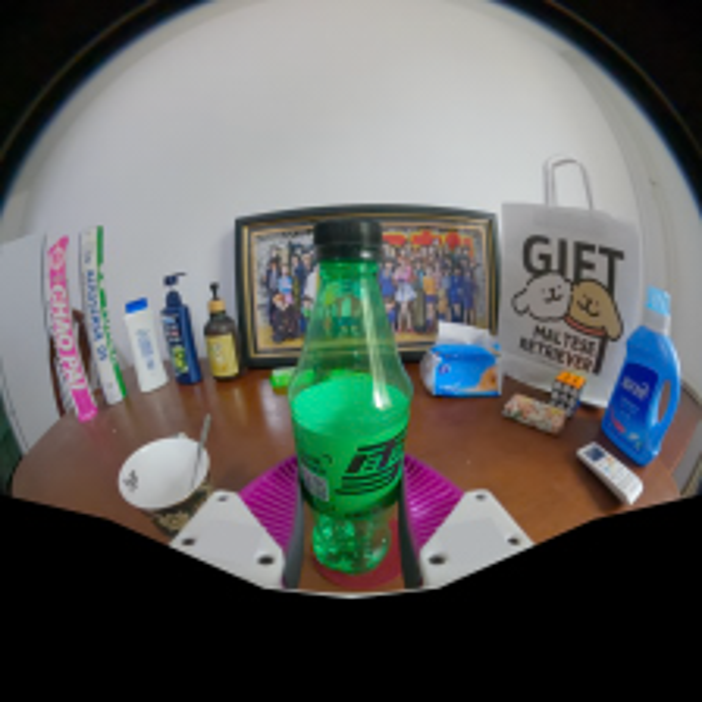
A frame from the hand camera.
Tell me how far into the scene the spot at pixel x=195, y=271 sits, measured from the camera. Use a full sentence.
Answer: The z-distance from the camera to the spot at pixel x=195, y=271 is 24.7 inches.
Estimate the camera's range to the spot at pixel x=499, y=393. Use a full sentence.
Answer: In camera coordinates, the spot at pixel x=499, y=393 has a depth of 17.2 inches.
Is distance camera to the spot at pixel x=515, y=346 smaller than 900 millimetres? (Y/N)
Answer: Y.
